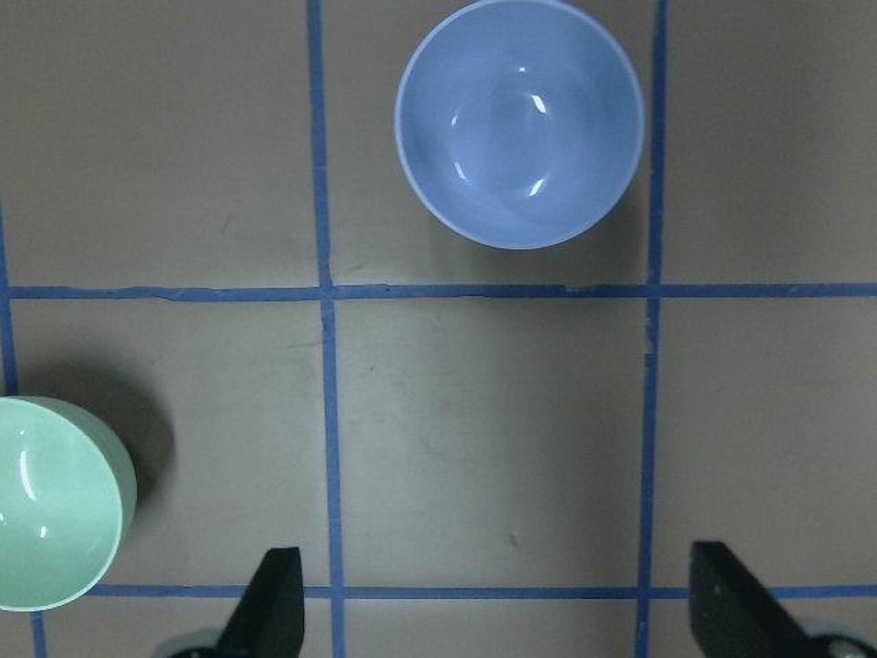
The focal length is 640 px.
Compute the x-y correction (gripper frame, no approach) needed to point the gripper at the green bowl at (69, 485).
left: 30.2 cm; down: 9.8 cm
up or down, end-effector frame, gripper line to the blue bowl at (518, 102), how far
up: 18.3 cm
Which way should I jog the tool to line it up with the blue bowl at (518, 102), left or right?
right
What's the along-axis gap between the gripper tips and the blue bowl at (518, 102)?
30.1 cm
